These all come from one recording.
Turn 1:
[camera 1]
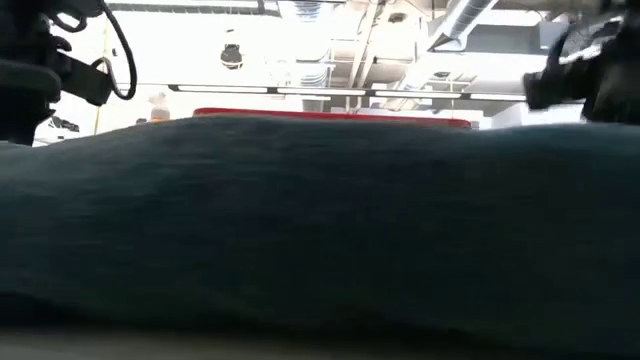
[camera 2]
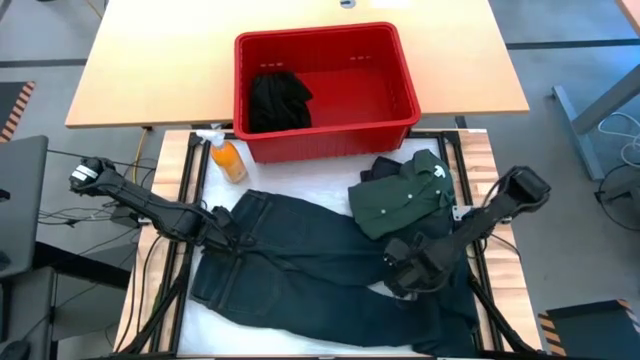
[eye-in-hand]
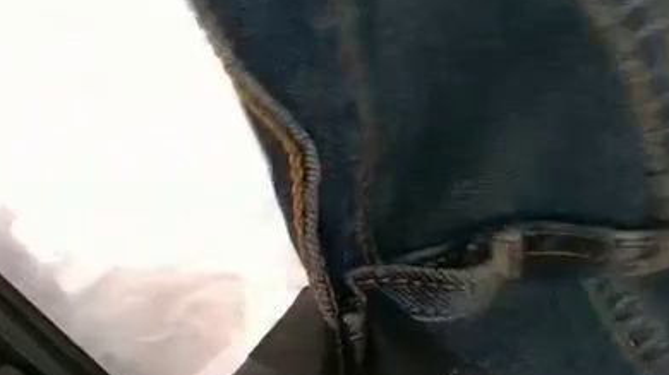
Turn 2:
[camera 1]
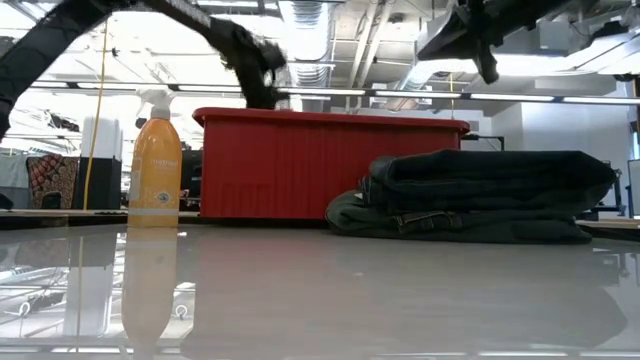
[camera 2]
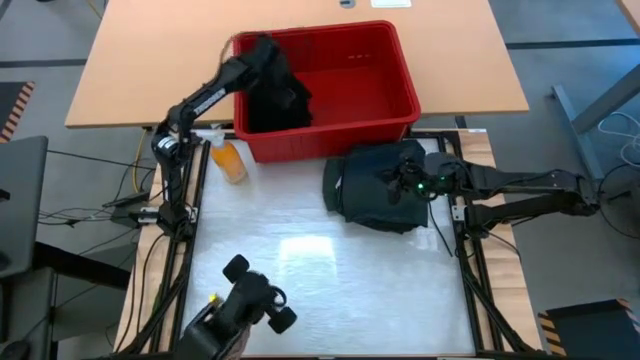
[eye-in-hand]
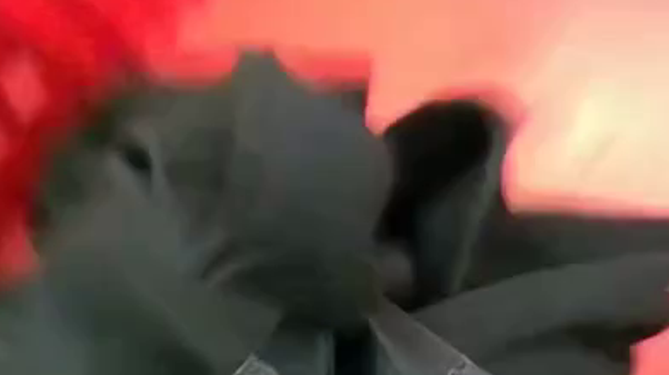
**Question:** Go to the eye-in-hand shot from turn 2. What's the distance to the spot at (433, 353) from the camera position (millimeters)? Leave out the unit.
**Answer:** 76

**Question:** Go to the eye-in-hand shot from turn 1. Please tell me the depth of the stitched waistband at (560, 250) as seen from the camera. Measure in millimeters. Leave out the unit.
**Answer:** 164

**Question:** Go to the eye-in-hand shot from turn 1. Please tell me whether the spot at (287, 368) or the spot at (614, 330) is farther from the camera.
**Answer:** spot at (614, 330)

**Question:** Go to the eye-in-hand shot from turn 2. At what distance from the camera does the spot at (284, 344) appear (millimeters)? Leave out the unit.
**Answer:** 78

